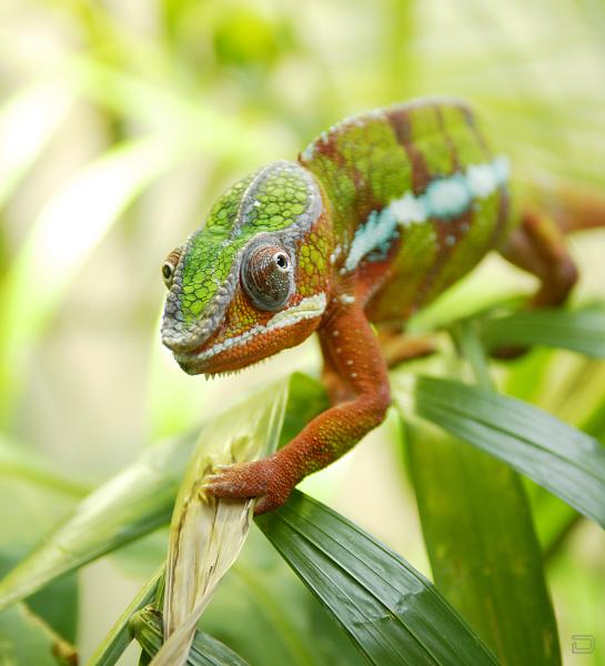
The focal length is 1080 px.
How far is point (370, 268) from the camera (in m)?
0.262
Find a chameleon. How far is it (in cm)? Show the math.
Position in the image: (351, 264)
Edge pixels: (208, 374), (501, 154)
Size in pixels = sqrt((501 - 208)^2 + (374 - 154)^2) = 366 px
True size ≈ 8.5 cm
Distance from the camera = focal length * true size / size in pixels = 1080 * 8.5 / 366 = 25.1 cm
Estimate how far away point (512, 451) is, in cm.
21.5
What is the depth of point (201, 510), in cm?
19.7
